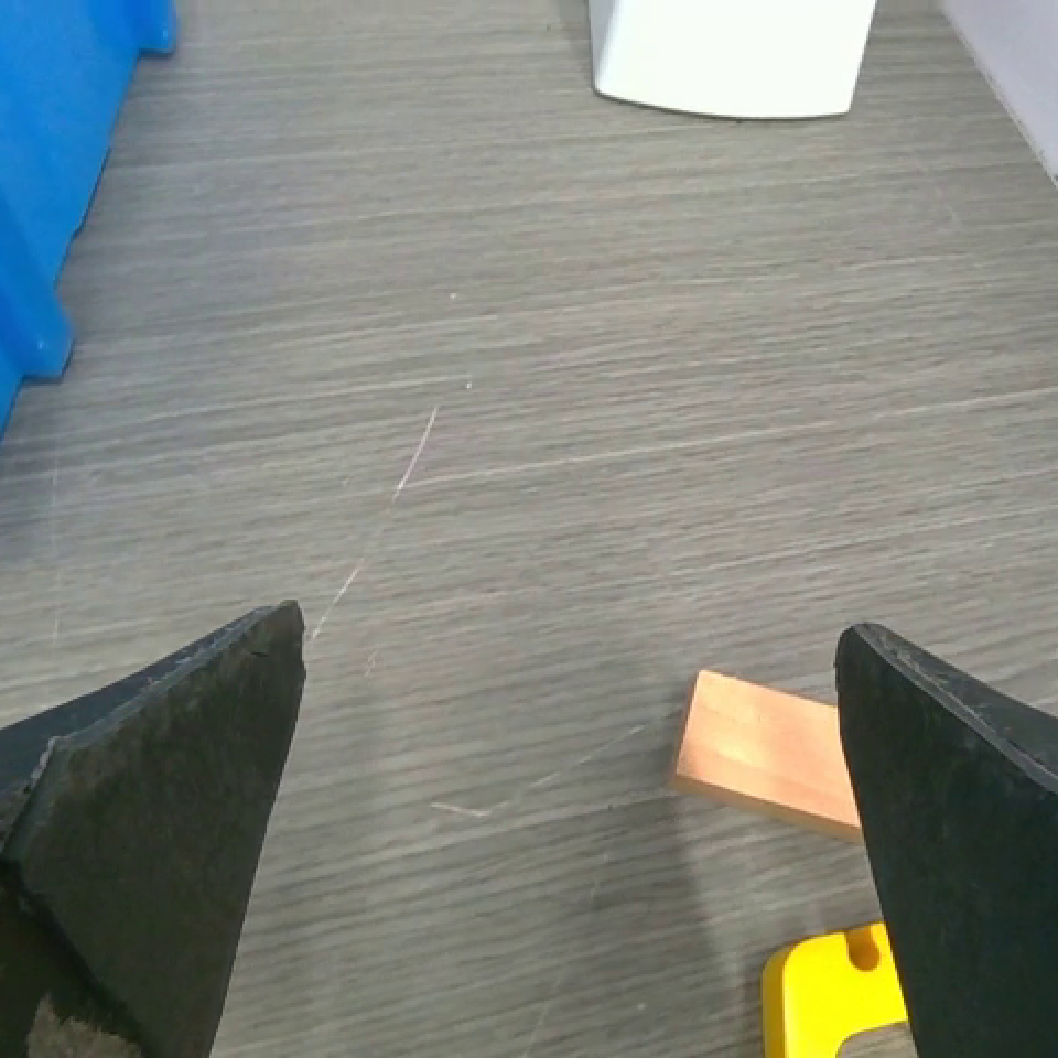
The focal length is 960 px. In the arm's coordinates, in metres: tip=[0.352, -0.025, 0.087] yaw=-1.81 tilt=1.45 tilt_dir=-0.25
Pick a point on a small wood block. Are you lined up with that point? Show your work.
Small wood block: pixel (761, 748)
Going straight down, the gripper lands at: (537, 785)
Gap right in the image ≈ 0.049 m
Gap up in the image ≈ 0.006 m
Image right, in the arm's axes = (cos(yaw), sin(yaw)) = (cos(-1.81), sin(-1.81)) = (-0.237, -0.972)
Image up, in the arm's axes = (-sin(yaw), cos(yaw)) = (0.972, -0.237)
Move = gap right × image right + gap up × image up = 0.049 × (-0.237, -0.972) + 0.006 × (0.972, -0.237) = (-0.006, -0.049) m
Target = tip + move = (0.352, -0.025) + (-0.006, -0.049) = (0.346, -0.074) m
Distance to move = √((-0.006)² + (-0.049)²) = 0.049 m
Lined up (within 0.02 m)? 0.049 ≥ 0.02, so no
